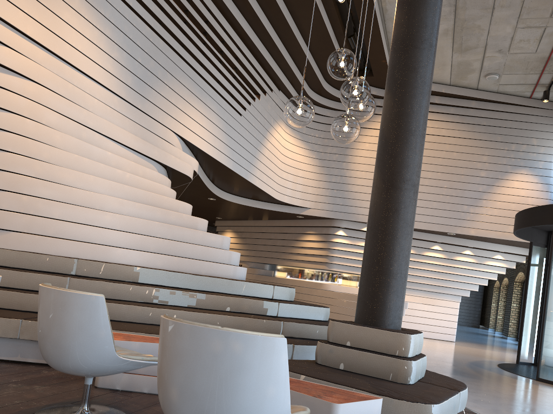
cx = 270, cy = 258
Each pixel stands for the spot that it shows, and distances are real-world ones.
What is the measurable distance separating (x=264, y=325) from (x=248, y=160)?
521cm

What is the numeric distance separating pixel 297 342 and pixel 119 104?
351cm

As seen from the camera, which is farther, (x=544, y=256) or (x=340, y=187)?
(x=340, y=187)

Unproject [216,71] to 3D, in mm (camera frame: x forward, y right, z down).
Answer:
(7796, -895, -3058)

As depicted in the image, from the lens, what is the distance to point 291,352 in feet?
15.3

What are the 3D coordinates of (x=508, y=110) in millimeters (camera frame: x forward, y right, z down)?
(11402, 5700, -3555)

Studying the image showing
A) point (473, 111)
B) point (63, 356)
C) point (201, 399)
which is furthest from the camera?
point (473, 111)

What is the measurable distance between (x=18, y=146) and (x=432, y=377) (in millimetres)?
4239

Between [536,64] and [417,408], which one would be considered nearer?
[417,408]

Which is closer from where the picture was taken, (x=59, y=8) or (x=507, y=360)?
(x=59, y=8)

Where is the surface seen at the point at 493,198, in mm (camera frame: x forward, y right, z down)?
(11396, 5335, -1433)

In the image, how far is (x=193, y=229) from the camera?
5.91 m

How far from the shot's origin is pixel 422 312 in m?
12.8

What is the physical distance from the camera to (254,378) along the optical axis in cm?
175

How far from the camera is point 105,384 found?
3.50 metres

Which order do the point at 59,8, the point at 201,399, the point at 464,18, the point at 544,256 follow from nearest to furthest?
the point at 201,399 → the point at 59,8 → the point at 464,18 → the point at 544,256

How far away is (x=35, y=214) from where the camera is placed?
4573mm

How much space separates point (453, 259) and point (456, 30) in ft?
18.8

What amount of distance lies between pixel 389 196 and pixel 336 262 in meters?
8.64

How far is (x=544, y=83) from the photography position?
10560mm

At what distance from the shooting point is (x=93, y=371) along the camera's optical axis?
2.61 m

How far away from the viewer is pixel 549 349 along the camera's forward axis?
722 centimetres

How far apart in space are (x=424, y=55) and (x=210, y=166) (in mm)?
5500
